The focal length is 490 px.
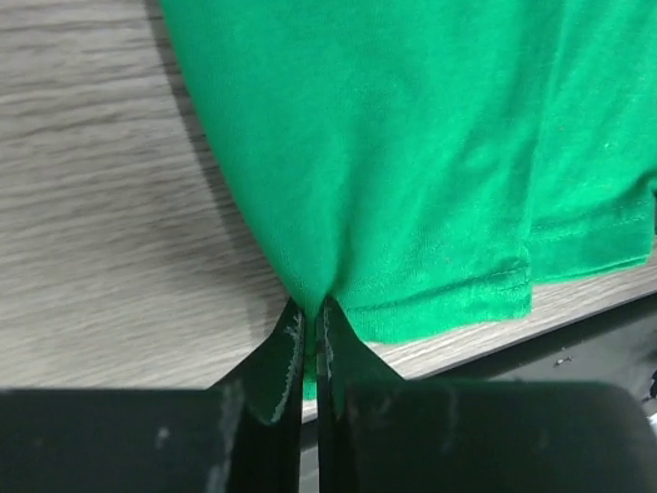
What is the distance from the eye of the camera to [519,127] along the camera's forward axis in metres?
0.15

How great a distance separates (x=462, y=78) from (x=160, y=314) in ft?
0.34

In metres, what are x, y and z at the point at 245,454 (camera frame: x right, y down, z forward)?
(-0.006, 0.016, 0.038)

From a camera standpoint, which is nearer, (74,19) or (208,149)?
(74,19)

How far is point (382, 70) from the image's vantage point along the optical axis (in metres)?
0.12

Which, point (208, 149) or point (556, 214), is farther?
point (556, 214)

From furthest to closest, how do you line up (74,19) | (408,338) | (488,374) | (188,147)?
1. (488,374)
2. (408,338)
3. (188,147)
4. (74,19)

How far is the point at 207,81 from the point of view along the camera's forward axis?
0.10 metres

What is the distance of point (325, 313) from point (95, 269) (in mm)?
58

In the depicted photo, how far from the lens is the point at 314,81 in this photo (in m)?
0.12

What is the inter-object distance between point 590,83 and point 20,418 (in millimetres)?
170

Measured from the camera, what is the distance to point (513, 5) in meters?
0.13

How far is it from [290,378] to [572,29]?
0.13 meters

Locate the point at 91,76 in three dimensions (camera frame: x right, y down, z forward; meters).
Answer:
(-0.047, -0.034, 0.097)

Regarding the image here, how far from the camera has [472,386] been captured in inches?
1.36

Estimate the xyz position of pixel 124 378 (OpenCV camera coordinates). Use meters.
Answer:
(-0.058, 0.038, 0.139)

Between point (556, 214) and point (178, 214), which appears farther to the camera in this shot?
point (556, 214)

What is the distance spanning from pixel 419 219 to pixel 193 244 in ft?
0.22

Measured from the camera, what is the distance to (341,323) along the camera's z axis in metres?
0.12

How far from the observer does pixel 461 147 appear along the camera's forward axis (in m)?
0.14

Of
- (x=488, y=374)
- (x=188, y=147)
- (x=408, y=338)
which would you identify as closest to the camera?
(x=188, y=147)

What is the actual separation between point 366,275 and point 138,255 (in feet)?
0.21

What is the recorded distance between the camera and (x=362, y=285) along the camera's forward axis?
0.495 ft
